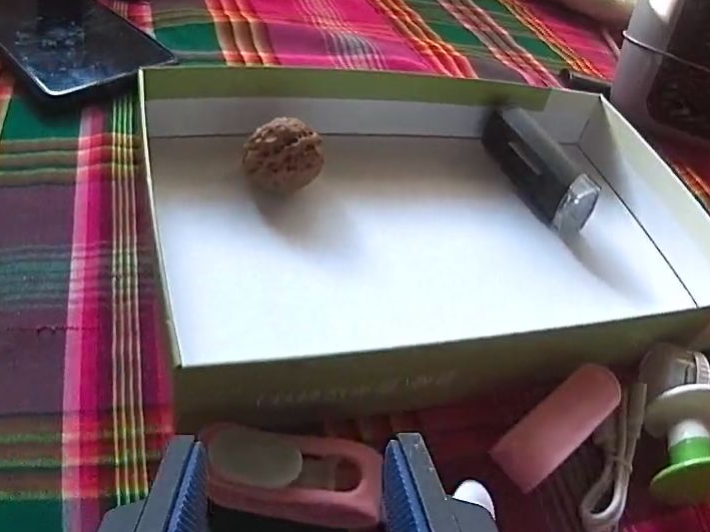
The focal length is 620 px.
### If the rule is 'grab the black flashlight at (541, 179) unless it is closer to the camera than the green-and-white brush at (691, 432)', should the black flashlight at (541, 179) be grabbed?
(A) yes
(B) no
(A) yes

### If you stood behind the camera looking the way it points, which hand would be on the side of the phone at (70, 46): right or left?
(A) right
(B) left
(B) left

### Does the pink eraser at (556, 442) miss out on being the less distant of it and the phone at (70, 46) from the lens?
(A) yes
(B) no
(B) no

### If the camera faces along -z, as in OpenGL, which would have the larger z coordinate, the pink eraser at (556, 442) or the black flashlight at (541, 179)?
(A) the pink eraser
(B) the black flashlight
(A) the pink eraser

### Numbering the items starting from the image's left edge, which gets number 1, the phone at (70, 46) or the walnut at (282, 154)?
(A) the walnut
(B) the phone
(B) the phone

